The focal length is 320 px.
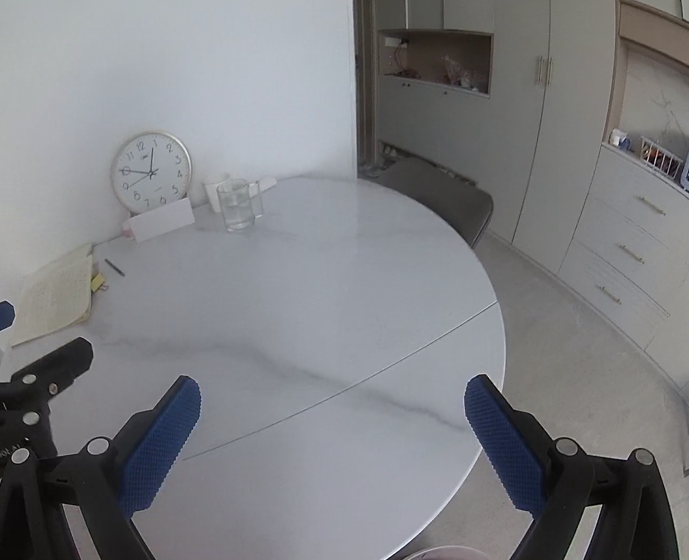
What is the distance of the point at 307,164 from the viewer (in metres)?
1.103

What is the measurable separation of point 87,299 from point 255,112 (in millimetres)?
728

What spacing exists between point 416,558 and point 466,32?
8.339ft

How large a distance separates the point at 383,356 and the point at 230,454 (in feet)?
0.924

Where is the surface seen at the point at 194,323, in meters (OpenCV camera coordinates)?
(-0.287, 0.082, 0.568)

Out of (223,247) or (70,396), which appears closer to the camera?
(70,396)

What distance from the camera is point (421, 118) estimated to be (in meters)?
2.288

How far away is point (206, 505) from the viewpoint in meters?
0.316

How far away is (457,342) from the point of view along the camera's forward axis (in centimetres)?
52.8

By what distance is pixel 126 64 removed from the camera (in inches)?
22.58

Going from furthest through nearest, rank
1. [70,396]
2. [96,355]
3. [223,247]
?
[223,247], [96,355], [70,396]

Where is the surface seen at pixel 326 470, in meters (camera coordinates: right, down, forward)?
(-0.021, 0.248, 0.368)

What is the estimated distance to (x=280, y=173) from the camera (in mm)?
1062

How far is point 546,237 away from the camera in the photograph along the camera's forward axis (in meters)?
1.736

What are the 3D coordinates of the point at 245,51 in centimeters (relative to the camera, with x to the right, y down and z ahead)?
(-28.5, -68.3, 74.9)

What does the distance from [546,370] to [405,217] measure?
42.97 inches

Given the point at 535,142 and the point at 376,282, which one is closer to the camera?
the point at 376,282

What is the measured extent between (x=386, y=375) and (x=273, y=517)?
0.271m

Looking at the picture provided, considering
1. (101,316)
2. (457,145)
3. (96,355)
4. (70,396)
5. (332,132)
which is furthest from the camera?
(457,145)

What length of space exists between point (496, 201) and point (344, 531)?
7.097 feet

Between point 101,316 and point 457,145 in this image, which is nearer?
point 101,316

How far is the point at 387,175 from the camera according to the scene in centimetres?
104.5

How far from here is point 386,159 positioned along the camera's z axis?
2.903 metres
